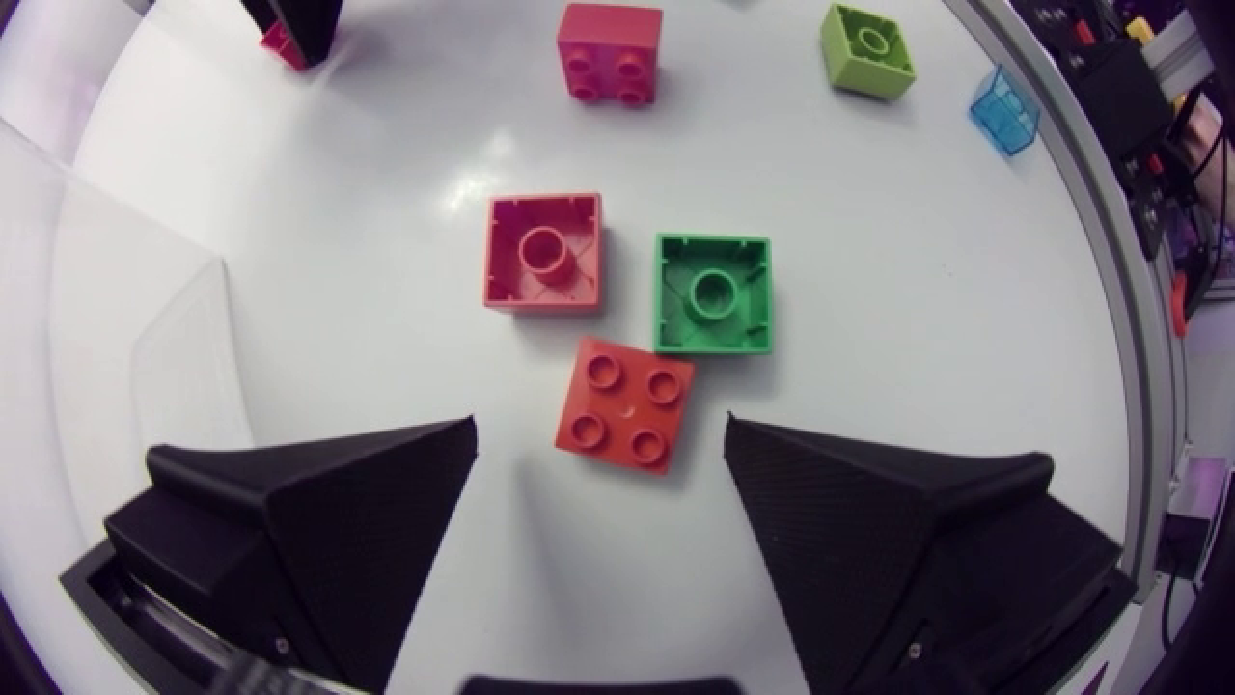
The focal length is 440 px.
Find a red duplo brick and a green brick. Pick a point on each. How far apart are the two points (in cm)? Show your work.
Red duplo brick: at (628, 392), depth: about 11.6 cm
Green brick: at (714, 269), depth: about 12.3 cm
Offset across the image: about 4.3 cm
Depth offset = 12.3 - 11.6 = 0.7 cm
Total distance = sqrt(offset across the image^2 + depth offset^2) = sqrt(4.3^2 + 0.7^2) = 4.4 cm
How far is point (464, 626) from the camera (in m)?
0.12
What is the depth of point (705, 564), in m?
0.12
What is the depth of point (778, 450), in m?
0.08
